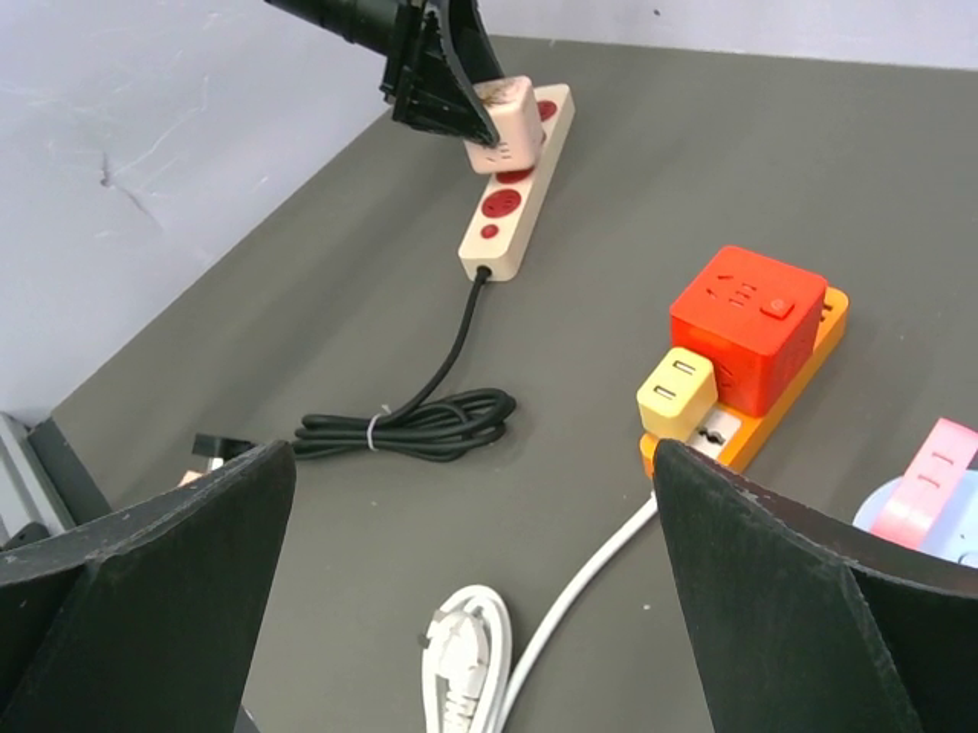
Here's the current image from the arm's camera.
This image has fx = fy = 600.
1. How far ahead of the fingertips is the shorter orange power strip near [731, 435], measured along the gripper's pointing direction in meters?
~0.105 m
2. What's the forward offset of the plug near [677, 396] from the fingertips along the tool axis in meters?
~0.108 m
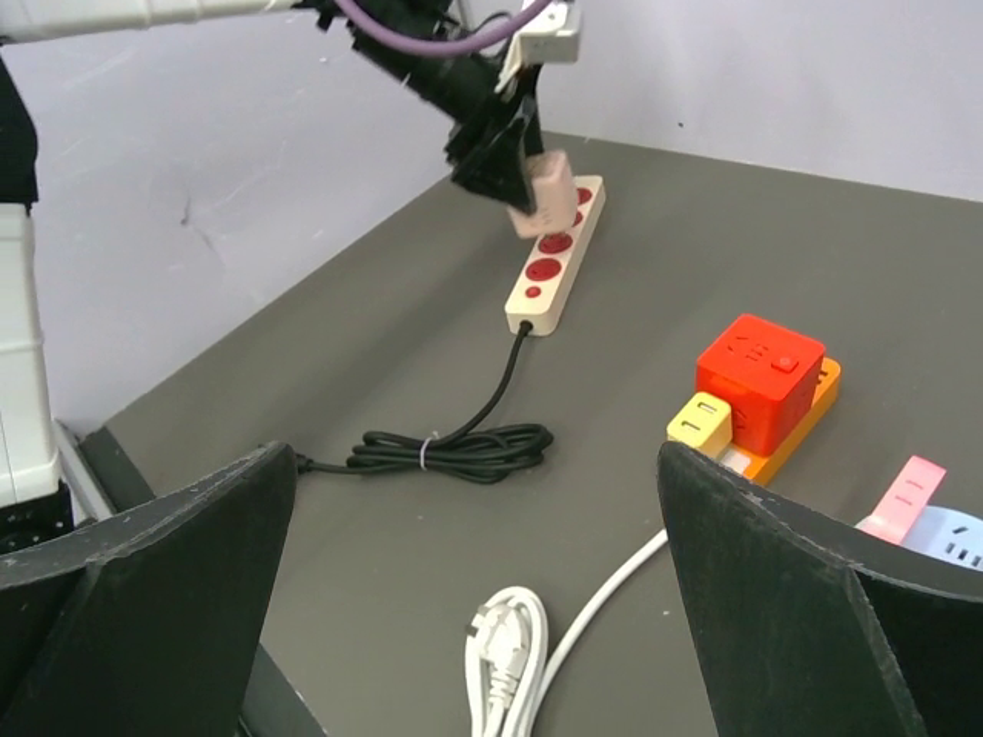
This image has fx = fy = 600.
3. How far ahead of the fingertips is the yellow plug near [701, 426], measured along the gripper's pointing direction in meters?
~0.136 m
